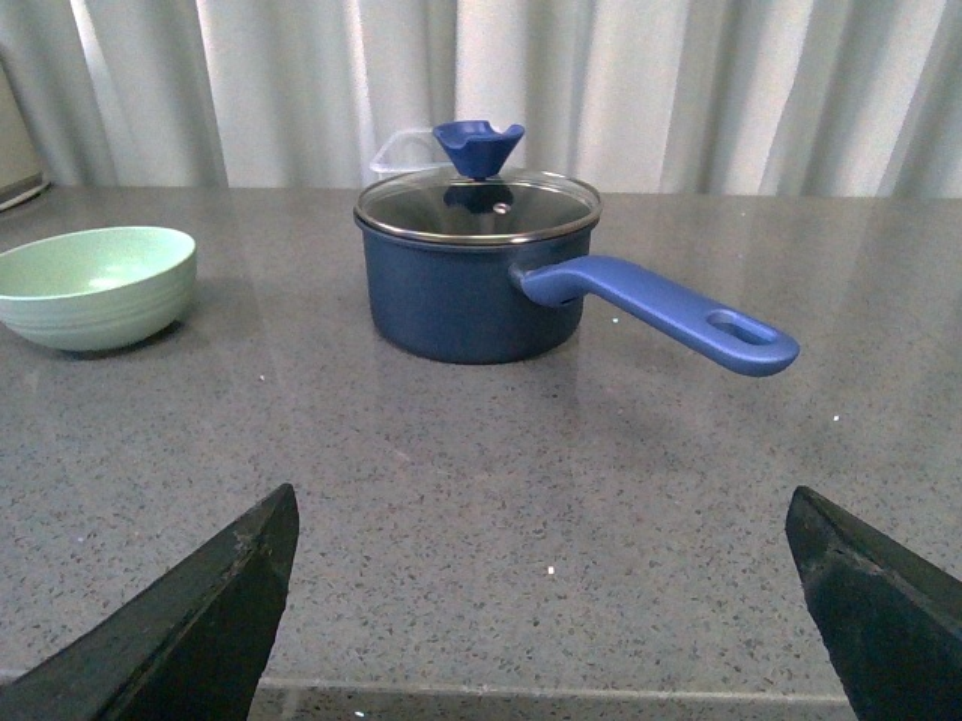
Looking at the gripper, you'd find the long blue handle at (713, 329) off to the right in this shot.
Since the green bowl at (131, 301) won't move, the long blue handle must go to the left in the image to meet it.
To reach the green bowl at (131, 301), the dark navy saucepan would have to move horizontally in the image, toward the left.
depth from camera, the green bowl at (131, 301) vs the long blue handle: farther
Pushing the dark navy saucepan to the long blue handle moves it, in depth from the camera, closer
